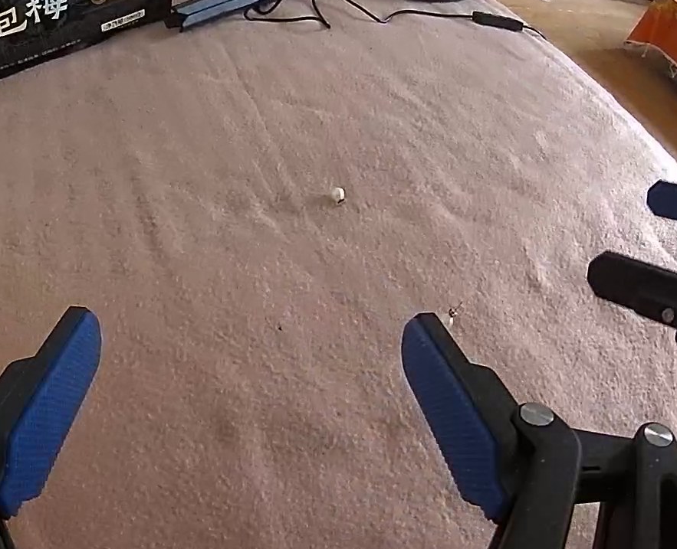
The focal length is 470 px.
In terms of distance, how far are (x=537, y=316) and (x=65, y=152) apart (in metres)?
0.33

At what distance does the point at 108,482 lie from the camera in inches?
7.08

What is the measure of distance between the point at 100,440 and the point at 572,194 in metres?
0.36

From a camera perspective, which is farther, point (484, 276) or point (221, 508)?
point (484, 276)

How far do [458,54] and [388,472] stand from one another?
0.40m

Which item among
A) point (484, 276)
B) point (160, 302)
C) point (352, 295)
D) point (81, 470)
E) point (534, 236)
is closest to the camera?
point (81, 470)

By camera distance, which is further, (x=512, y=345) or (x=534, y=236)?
(x=534, y=236)

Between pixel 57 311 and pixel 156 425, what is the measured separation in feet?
0.27

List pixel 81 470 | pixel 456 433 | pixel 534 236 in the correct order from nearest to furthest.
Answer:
pixel 456 433 < pixel 81 470 < pixel 534 236

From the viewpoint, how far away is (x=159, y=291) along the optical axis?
9.31 inches

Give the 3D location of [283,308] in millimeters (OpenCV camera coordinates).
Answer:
(-28, 18, 246)

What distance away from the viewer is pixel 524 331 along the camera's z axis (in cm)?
26.9

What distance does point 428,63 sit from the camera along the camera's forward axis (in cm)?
41.8

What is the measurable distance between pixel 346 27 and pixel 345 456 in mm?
397

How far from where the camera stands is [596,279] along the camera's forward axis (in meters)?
0.16

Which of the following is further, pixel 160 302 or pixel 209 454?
pixel 160 302

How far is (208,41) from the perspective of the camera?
14.82 inches

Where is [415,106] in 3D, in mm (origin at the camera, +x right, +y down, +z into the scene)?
(67, -135, 370)

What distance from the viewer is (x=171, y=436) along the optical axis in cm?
19.9

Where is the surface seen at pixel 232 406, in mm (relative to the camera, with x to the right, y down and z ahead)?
(-47, 63, 213)

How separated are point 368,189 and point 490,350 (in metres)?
0.13

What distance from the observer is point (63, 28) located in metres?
0.32

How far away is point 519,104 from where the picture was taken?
0.40m
